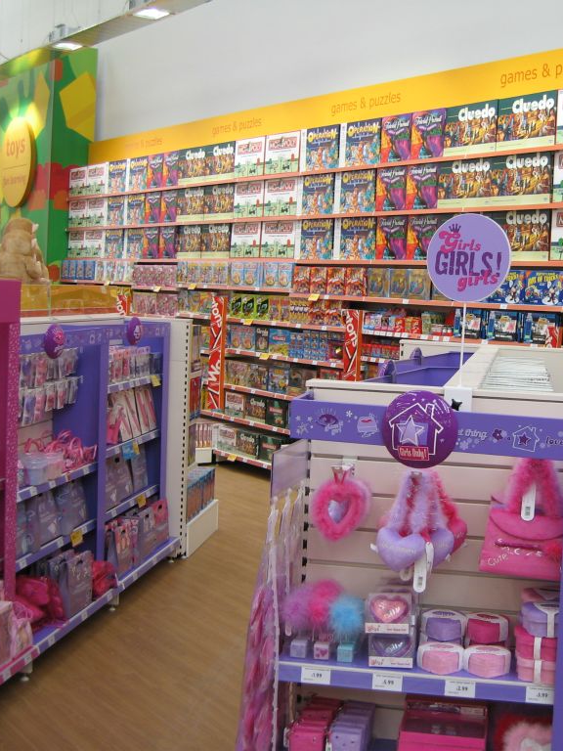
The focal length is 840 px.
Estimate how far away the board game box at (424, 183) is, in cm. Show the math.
Opposite edges: (423, 164), (422, 209)
True span ≈ 34.8 cm
Span in the image = √((423 - 422)² + (209 - 164)²) = 45 px
Depth = focal length · true span / span in the image = 840 · 34.8 / 45 = 649.6 cm
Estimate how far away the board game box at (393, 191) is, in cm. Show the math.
Opposite edges: (391, 167), (390, 211)
True span ≈ 35.1 cm
Span in the image = √((391 - 390)² + (211 - 167)²) = 44 px
Depth = focal length · true span / span in the image = 840 · 35.1 / 44 = 670.1 cm
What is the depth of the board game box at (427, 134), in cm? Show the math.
Opposite edges: (428, 110), (426, 159)
True span ≈ 36.6 cm
Span in the image = √((428 - 426)² + (159 - 110)²) = 49 px
Depth = focal length · true span / span in the image = 840 · 36.6 / 49 = 627.4 cm
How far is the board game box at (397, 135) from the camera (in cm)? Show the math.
Opposite edges: (396, 115), (394, 162)
True span ≈ 36.8 cm
Span in the image = √((396 - 394)² + (162 - 115)²) = 47 px
Depth = focal length · true span / span in the image = 840 · 36.8 / 47 = 657.7 cm
